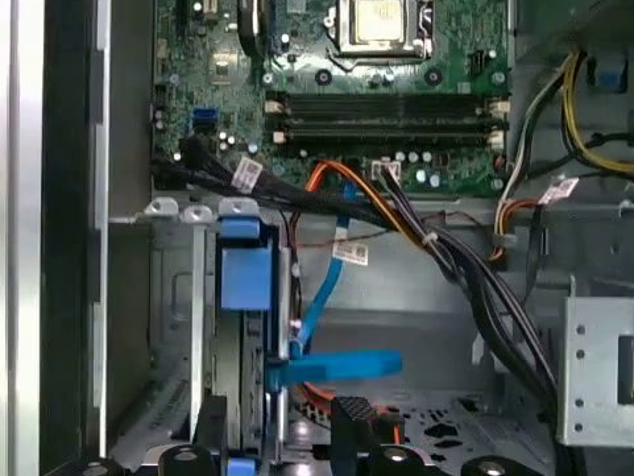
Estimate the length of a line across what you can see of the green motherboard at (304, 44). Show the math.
Real size ≈ 24.4 cm
Endpoints: (156, 43), (508, 46)
Size in pixels = √((508 − 156)² + (46 − 43)²) = 352 px
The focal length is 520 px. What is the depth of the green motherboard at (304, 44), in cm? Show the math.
Depth = focal length × real size / size in pixels = 520 × 24.4 / 352 = 36.0 cm
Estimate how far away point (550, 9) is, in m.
0.316
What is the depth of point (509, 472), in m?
0.107
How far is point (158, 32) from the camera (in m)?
0.374
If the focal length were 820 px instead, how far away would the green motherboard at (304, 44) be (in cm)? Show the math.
Depth = focal length × real size / size in pixels = 820 × 24.4 / 352 = 56.8 cm
